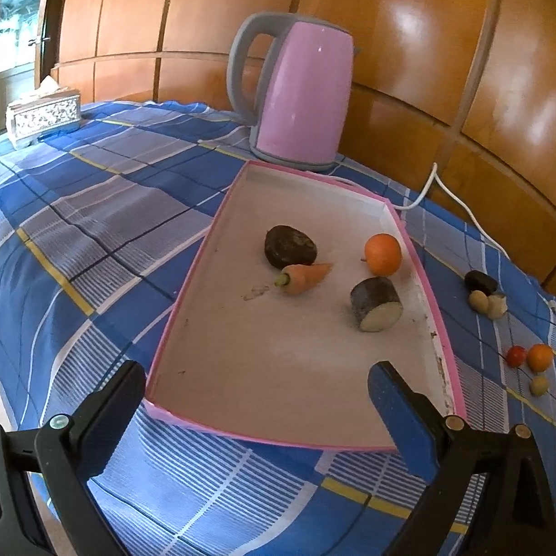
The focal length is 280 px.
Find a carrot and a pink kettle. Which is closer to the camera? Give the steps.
Carrot: pixel (294, 279), depth ≈ 19.9 cm
Pink kettle: pixel (297, 117), depth ≈ 34.9 cm
Comparison: 19.9 < 34.9
Closer to the camera: carrot
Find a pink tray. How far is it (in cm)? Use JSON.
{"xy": [272, 367], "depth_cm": 16.8}
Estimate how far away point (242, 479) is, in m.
0.123
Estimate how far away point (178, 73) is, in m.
0.591
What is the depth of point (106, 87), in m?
0.718
